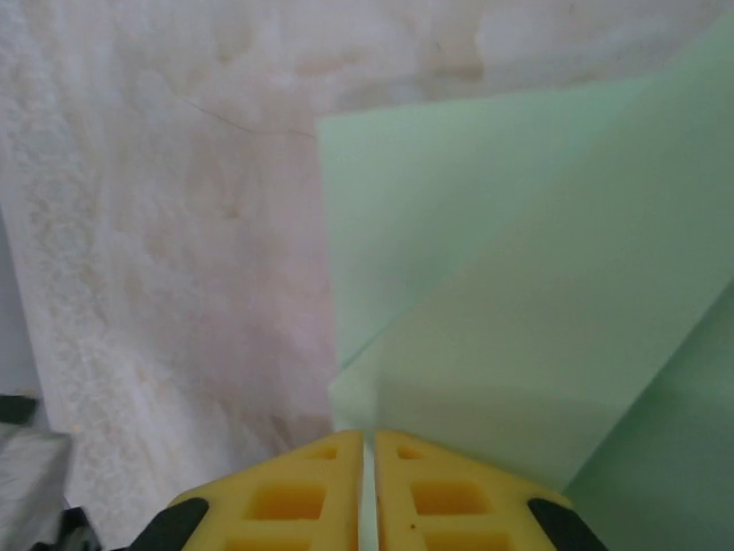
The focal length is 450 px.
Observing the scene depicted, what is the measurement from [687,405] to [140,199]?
196 millimetres

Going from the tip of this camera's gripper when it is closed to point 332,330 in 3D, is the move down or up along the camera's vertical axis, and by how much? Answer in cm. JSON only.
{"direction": "up", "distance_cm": 2.3}

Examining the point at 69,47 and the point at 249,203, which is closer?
the point at 249,203

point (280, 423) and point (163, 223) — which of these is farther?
point (163, 223)

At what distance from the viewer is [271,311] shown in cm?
13.4

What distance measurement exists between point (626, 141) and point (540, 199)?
1.4cm

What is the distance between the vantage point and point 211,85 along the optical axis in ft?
0.44

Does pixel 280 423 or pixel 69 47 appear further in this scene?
pixel 69 47

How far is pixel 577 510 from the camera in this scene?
78mm

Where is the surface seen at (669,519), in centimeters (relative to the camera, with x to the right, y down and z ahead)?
(4.6, 3.7, 6.8)

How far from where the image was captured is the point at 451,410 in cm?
8.9

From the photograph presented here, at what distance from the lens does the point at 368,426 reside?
0.357 ft

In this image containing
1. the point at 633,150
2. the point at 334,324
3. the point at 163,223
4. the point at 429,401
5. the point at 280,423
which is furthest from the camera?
the point at 163,223

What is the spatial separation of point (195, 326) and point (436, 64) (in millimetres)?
136

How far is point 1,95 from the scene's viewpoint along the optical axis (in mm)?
346

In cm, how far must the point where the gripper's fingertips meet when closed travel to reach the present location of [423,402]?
1.5

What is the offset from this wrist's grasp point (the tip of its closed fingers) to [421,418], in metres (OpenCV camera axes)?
(0.011, -0.006, 0.002)

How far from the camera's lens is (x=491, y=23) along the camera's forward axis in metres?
0.07

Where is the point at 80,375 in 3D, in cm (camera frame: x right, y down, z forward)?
(-22.0, 7.4, 34.4)

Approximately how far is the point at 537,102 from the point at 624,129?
0.046 feet

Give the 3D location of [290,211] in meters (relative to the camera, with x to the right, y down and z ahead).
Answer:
(-0.020, -0.018, 0.118)

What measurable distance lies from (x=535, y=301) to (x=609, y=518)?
3.8cm

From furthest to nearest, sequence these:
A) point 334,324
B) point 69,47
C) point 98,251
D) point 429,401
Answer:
point 98,251 → point 69,47 → point 334,324 → point 429,401

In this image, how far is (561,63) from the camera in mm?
67

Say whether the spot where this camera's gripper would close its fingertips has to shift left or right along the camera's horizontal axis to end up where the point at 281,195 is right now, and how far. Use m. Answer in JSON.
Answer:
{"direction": "left", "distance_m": 0.023}

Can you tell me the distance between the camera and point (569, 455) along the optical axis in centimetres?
7.5

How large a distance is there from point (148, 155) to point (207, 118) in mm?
51
